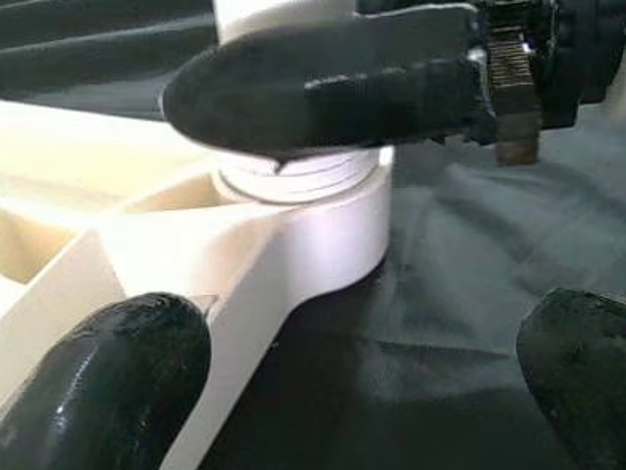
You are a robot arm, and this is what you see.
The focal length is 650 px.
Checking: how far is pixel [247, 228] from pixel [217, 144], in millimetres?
42 mm
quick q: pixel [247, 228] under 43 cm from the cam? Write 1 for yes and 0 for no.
1
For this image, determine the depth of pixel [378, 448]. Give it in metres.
0.177 m
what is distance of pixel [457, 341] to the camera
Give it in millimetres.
206 mm
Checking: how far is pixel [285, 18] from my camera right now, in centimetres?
15.8 cm
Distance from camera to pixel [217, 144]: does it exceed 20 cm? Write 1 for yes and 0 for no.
0
